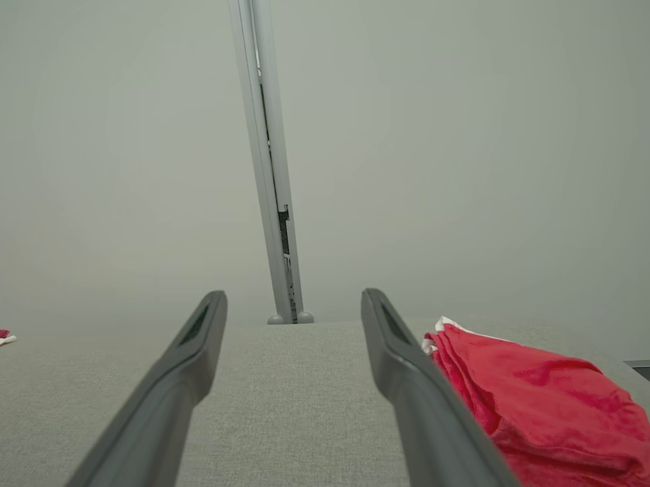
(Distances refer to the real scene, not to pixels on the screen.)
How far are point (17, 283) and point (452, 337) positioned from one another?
99.6cm

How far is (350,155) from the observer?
27.63 inches

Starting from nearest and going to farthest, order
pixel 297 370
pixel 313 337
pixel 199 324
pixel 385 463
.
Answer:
1. pixel 199 324
2. pixel 385 463
3. pixel 297 370
4. pixel 313 337

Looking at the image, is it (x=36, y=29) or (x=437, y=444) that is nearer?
(x=437, y=444)

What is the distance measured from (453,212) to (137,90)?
2.262ft

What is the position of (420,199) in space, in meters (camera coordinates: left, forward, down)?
(-0.194, 0.720, -0.088)

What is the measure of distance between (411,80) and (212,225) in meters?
0.494

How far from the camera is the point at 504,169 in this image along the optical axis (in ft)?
2.295

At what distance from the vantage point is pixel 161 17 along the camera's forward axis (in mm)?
625

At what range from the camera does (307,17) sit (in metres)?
0.639

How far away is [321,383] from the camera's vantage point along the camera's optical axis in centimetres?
33.7

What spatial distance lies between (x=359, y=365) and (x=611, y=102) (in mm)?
693

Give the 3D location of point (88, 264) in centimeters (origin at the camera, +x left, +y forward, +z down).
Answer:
(57.1, 74.2, 4.8)

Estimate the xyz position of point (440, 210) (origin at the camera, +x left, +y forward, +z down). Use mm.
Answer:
(-237, 723, -67)

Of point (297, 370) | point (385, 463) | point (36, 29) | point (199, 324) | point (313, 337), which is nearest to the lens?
point (199, 324)

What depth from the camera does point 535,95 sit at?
2.182 ft

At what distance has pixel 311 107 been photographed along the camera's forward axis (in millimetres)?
680

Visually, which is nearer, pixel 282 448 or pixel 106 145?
pixel 282 448

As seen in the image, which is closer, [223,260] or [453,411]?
[453,411]

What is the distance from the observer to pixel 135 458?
1.97 inches

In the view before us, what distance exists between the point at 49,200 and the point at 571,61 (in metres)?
1.093

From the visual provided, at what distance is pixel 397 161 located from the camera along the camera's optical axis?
702 mm

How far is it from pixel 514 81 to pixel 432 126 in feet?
0.515
